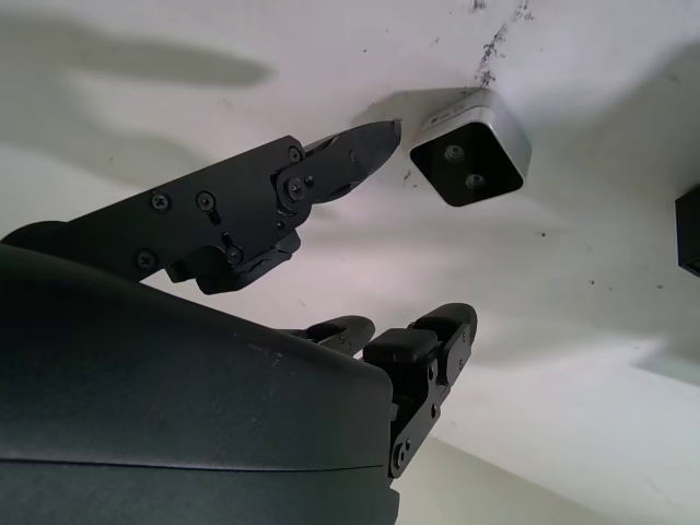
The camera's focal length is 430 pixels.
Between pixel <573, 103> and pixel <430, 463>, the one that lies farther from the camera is pixel <430, 463>.
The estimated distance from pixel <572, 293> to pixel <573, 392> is 15 cm.
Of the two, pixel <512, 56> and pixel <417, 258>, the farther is pixel <417, 258>.
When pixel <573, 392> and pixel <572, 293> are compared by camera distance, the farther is pixel <573, 392>.
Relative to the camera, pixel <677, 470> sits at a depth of 43 cm.
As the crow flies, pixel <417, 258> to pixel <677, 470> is 38 cm.
